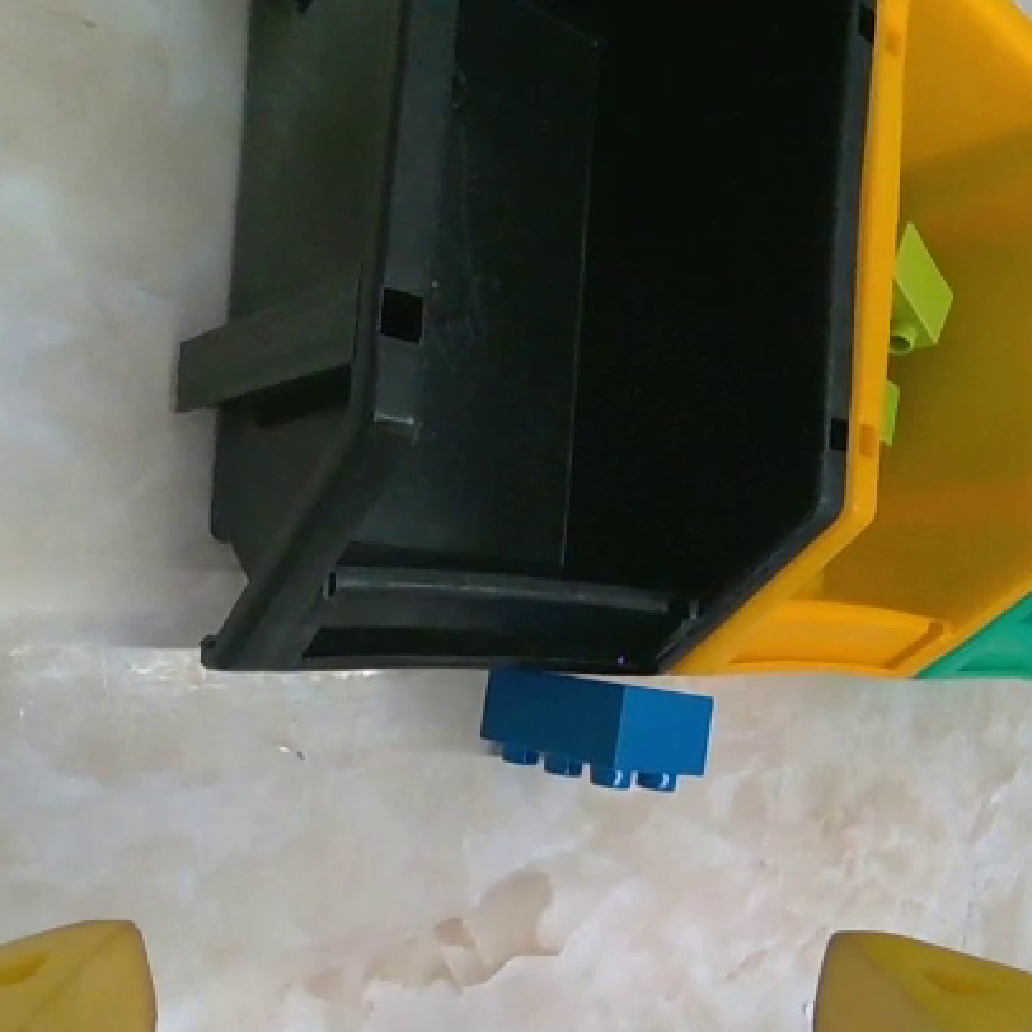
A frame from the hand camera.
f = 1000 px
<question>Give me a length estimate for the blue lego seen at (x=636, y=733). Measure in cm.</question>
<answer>Roughly 5.5 cm.</answer>
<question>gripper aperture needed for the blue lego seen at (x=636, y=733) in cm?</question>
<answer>Roughly 2.1 cm.</answer>
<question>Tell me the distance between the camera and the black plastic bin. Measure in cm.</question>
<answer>Roughly 25.9 cm.</answer>
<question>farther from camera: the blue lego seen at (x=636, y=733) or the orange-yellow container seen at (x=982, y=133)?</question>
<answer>The orange-yellow container.</answer>
